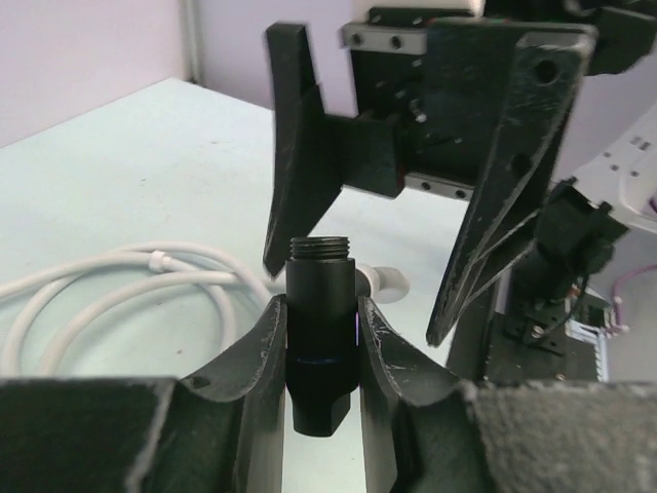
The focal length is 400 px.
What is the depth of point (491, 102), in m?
0.175
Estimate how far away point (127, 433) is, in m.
0.037
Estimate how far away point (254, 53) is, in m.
0.839
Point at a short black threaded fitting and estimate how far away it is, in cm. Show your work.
Location: (321, 339)
Edge pixels: (322, 237), (322, 437)
Span in the image = 437 − 237 = 200 px
Physical span ≈ 6.6 cm
Distance from the camera = focal length × physical span ÷ span in the image = 400 × 6.6 ÷ 200 = 13.2 cm
